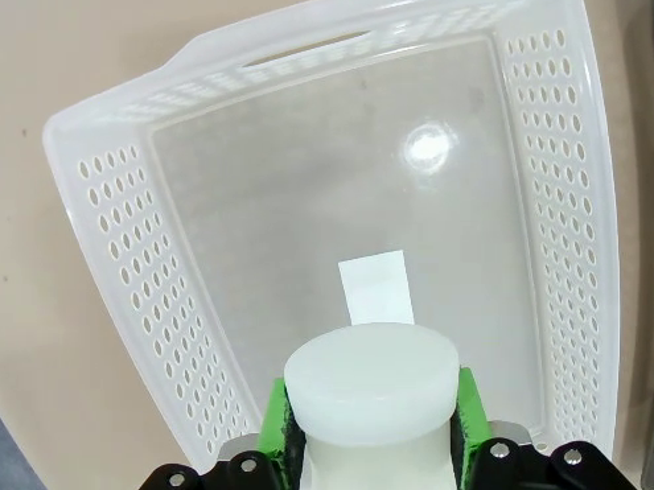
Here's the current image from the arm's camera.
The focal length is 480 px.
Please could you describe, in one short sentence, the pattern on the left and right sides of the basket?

They have rows of small oval holes.

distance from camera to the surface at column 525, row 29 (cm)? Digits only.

18.7

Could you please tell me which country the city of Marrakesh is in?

Morocco

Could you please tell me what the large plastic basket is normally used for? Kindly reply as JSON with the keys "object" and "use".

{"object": "plastic basket", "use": "storing, organising or carrying items"}

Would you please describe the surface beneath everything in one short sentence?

The surface is a plain beige or tan colour.

